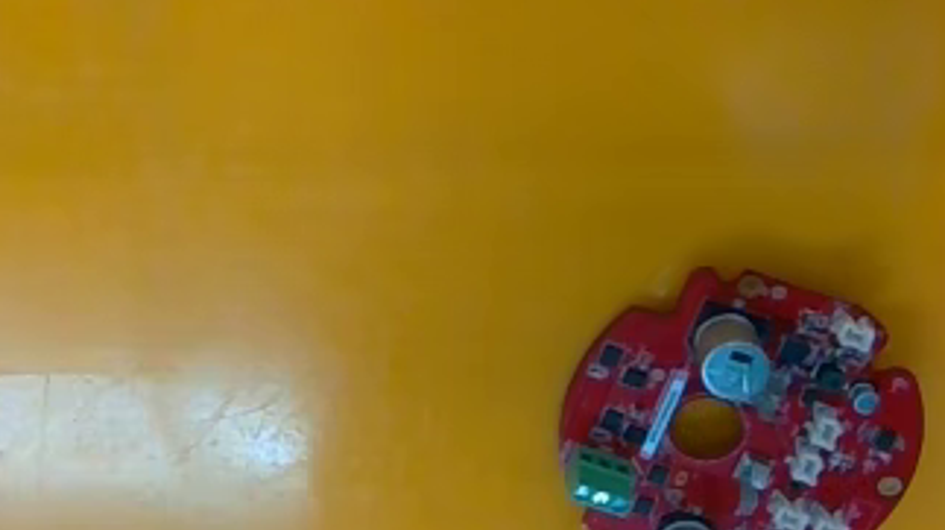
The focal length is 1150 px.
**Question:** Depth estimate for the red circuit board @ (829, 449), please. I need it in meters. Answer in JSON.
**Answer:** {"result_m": 0.29}

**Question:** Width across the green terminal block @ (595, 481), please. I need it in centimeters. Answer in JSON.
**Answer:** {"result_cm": 2}

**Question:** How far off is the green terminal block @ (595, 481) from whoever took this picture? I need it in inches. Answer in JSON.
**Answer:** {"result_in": 12}

